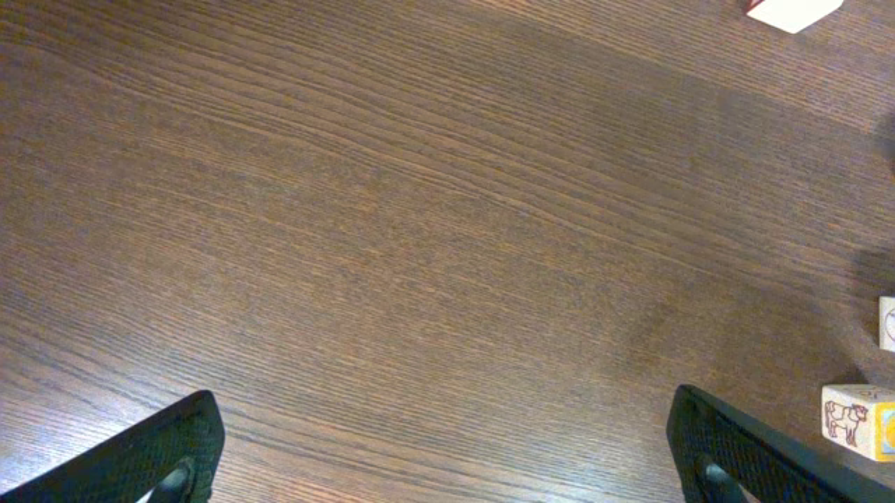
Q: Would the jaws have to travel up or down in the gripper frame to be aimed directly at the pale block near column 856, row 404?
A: Down.
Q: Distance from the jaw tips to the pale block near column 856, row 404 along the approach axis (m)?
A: 0.108 m.
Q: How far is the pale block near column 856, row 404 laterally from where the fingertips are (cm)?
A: Right by 21.7 cm.
